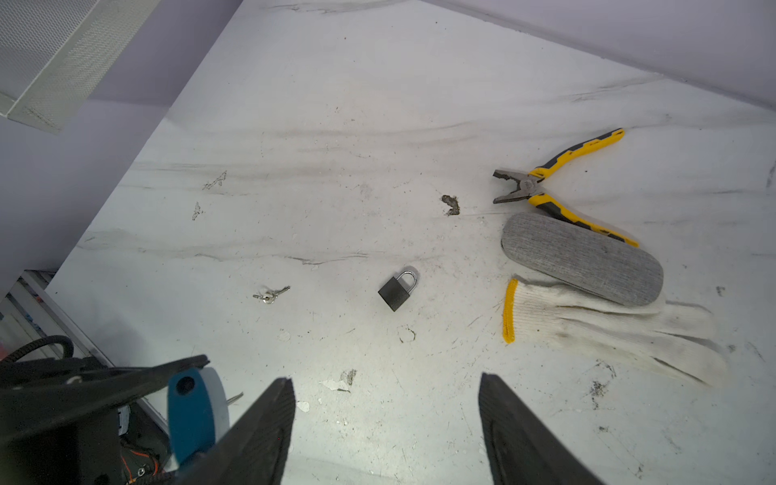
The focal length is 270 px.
To stop the white glove at (x=556, y=315) from being pushed sideways into the dark grey padlock at (x=394, y=294), which side of the white glove at (x=556, y=315) should a stopper go on, left or right, as the camera sees it?
Options: left | right
Answer: left
If the white glove at (x=556, y=315) were pushed to the right in the image, would it end up nearer the photo's centre?
Options: no | yes
Answer: no
